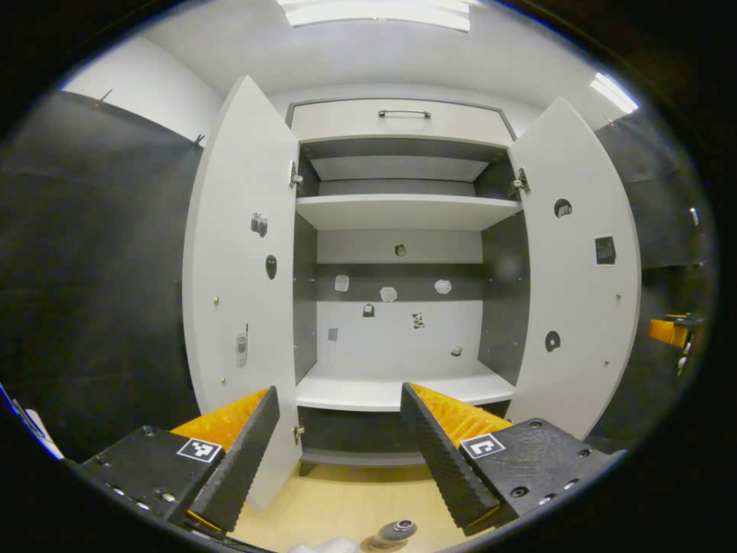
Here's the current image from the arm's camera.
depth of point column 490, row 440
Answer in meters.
Approximately 0.066 m.

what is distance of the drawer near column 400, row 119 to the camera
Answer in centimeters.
Approximately 40.7 cm.

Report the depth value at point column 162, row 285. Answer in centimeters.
Approximately 66.4 cm.

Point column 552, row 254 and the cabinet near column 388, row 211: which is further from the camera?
The cabinet near column 388, row 211.

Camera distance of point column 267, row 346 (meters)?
Approximately 0.309 m.

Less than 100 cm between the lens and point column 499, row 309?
Yep.

